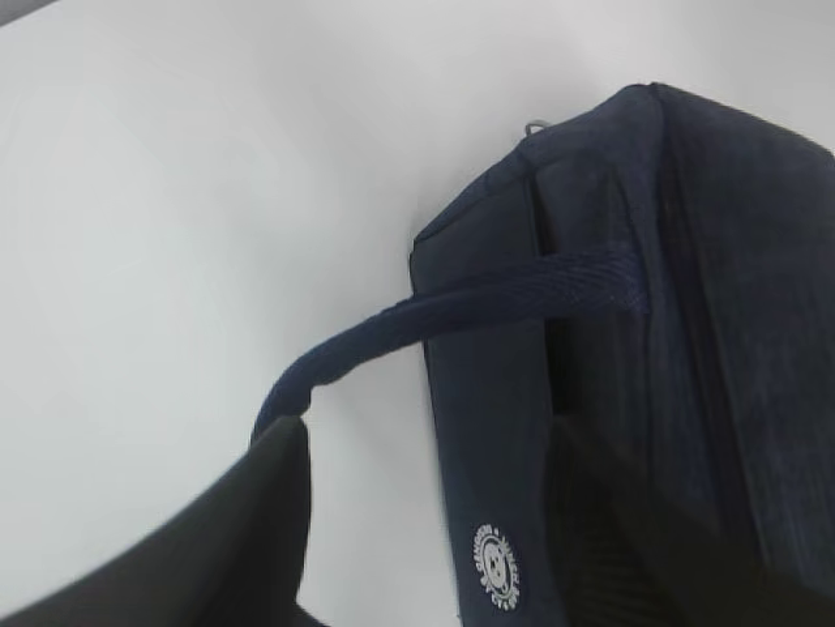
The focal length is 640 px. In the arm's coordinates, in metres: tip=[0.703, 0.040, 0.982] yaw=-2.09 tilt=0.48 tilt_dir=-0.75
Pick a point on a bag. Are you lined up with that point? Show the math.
Bag: pixel (639, 508)
Going straight down, the gripper lands at: (373, 395)
Offset right in the picture ≈ 0.022 m
Offset up in the picture ≈ -0.001 m
Picture right, in the arm's axes = (cos(yaw), sin(yaw)) = (cos(-2.09), sin(-2.09)) = (-0.496, -0.868)
Picture up, in the arm's axes = (-sin(yaw), cos(yaw)) = (0.868, -0.496)
Move = offset right × picture right + offset up × picture up = 0.022 × (-0.496, -0.868) + (-0.001) × (0.868, -0.496) = (-0.012, -0.019) m
Target = tip + move = (0.703, 0.040) + (-0.012, -0.019) = (0.691, 0.021) m
Distance to move = √((-0.012)² + (-0.019)²) = 0.022 m
Lined up (within 0.02 m)? 0.022 ≥ 0.02, so no
